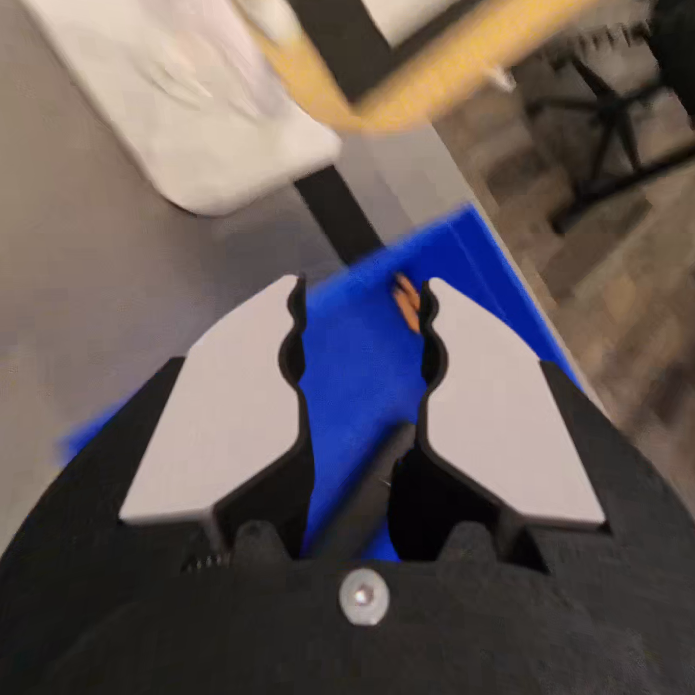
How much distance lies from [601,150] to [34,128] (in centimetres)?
197.3

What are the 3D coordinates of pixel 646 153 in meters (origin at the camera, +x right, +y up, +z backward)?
(1.587, 1.042, -2.012)

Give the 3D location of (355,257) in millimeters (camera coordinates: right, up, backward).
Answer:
(8, 84, -362)

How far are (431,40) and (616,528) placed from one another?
183mm

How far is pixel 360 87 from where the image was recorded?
0.171 meters

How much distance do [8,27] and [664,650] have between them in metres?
0.432

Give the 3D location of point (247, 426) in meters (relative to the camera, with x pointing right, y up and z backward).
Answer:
(-0.018, -0.014, -0.078)

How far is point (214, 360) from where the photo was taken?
0.306 ft

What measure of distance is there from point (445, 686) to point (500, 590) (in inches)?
0.48

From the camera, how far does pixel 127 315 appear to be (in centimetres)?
28.5

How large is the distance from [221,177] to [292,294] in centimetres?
24.9

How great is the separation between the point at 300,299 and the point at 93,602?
8.1 cm

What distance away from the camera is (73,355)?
0.272 meters

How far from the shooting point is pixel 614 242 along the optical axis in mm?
1785

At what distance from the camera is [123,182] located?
0.292 meters

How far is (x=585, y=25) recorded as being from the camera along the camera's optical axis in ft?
6.368

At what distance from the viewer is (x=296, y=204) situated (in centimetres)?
34.4

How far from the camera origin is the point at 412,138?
0.405 meters
